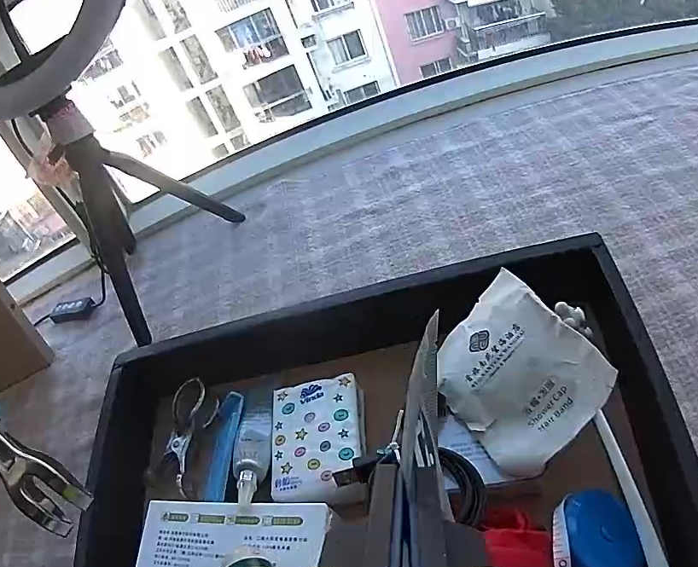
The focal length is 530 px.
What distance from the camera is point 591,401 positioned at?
22.0cm

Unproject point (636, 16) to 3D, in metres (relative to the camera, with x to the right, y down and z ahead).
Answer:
(0.336, -0.340, 0.512)

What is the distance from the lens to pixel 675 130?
16.27 inches

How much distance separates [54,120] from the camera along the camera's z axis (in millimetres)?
358

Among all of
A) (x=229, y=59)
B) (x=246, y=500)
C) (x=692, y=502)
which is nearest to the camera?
(x=692, y=502)

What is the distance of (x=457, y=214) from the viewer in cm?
42.1

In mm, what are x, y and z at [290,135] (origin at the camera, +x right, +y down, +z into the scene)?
(-66, -165, 566)

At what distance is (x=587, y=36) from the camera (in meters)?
0.529

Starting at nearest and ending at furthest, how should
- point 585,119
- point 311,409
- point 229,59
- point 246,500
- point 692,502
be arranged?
point 692,502, point 246,500, point 311,409, point 585,119, point 229,59

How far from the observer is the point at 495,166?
44.9 cm

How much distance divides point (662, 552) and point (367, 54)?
0.517 m

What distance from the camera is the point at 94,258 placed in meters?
0.572

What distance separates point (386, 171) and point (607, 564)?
1.288ft

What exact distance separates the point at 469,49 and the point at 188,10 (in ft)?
0.989

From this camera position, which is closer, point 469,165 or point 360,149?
point 469,165

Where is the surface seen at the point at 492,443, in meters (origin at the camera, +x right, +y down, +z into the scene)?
(0.071, 0.079, 0.245)

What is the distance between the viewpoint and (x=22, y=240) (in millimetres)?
575

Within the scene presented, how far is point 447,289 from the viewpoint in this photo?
31.6 centimetres

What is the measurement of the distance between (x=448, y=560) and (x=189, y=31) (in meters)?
0.534

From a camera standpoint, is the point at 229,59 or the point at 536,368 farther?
the point at 229,59

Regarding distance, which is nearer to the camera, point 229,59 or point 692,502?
point 692,502

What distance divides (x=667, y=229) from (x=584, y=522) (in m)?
0.243

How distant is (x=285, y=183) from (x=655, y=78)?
42.2 centimetres
